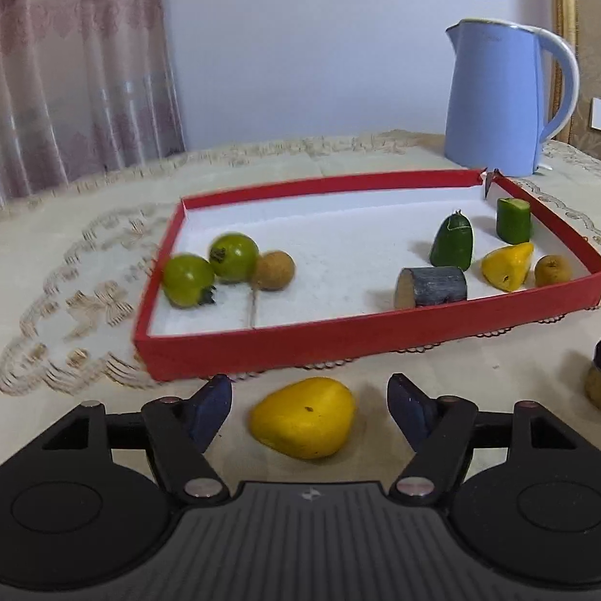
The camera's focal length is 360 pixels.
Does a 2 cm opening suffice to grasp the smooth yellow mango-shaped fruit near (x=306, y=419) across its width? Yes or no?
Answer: no
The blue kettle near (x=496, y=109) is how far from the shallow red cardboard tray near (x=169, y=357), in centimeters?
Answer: My estimate is 49.3 cm.
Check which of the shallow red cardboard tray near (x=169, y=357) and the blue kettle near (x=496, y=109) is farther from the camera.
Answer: The blue kettle, it's more distant.
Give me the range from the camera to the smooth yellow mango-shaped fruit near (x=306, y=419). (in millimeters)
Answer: I'd estimate 131 mm.
